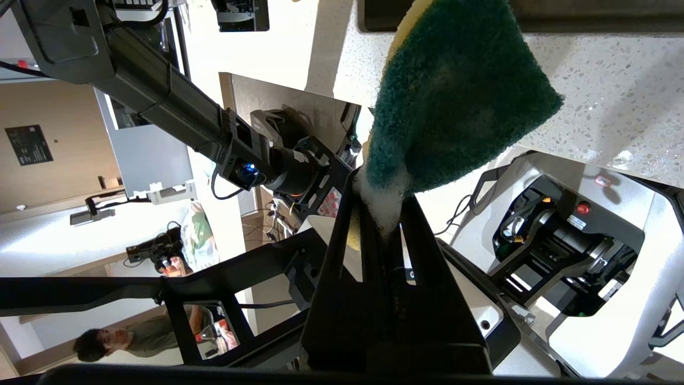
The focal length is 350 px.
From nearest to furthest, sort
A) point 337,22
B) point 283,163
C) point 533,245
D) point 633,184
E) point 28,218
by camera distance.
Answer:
point 337,22, point 283,163, point 633,184, point 533,245, point 28,218

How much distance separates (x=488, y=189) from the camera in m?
1.082

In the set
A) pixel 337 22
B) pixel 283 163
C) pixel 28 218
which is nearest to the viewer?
pixel 337 22

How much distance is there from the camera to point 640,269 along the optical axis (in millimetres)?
784

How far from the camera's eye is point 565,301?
3.446 ft

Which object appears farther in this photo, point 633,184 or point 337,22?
point 633,184

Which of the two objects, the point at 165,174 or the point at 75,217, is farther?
the point at 75,217

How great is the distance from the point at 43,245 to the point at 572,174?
3.627m

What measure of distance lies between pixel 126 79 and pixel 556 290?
1235 mm

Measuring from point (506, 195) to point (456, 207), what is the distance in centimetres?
20.8

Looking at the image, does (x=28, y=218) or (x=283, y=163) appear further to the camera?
(x=28, y=218)

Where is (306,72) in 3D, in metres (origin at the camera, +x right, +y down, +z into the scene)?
(-0.063, -0.212, 0.611)

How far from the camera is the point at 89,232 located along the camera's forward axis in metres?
2.987

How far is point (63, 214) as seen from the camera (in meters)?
2.920

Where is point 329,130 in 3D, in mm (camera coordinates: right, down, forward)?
(-80, -386, 2157)

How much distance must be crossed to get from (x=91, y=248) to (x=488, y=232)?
3.279m

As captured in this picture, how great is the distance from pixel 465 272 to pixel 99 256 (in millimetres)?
3455

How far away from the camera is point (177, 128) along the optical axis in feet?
1.500

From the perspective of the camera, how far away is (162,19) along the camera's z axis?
108.4 centimetres

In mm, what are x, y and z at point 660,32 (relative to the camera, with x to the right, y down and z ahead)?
(214, -106, 229)

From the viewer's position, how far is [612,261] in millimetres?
930

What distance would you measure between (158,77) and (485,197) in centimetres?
97.7

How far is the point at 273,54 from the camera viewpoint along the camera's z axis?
703mm
